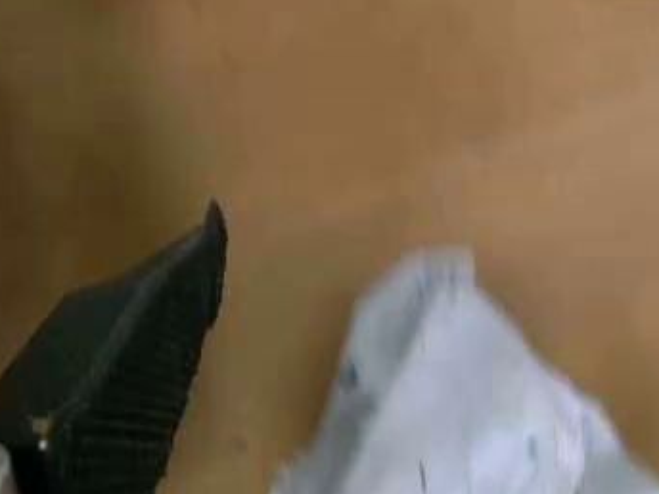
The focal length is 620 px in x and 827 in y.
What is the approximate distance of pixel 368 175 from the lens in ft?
1.193

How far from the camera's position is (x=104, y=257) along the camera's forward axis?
14.94 inches

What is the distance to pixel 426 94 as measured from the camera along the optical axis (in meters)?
0.379

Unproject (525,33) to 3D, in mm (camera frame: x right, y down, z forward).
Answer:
(124, -101, 381)

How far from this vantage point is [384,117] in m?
0.378

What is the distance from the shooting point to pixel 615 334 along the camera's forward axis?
29.1cm

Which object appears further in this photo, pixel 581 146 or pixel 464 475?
pixel 581 146

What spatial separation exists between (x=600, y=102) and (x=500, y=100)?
5.9cm

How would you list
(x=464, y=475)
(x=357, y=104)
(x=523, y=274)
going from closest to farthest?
1. (x=464, y=475)
2. (x=523, y=274)
3. (x=357, y=104)

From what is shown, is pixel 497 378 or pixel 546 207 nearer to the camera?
pixel 497 378

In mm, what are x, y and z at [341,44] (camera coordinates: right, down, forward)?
(9, -99, 411)

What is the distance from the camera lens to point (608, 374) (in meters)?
0.284

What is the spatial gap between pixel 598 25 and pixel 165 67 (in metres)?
0.284

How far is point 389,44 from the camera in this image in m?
0.402

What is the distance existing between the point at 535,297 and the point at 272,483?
146 mm

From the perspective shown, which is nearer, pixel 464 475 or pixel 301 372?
pixel 464 475

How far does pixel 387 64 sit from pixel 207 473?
210mm

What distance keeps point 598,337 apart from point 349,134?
0.170 m

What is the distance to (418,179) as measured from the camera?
13.95 inches

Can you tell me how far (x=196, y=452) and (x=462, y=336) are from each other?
149 mm

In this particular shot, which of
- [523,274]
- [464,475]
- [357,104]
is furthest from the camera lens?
[357,104]

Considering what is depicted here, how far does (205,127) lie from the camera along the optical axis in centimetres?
40.6

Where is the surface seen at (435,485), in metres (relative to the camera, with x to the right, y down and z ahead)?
(0.038, 0.063, 0.219)
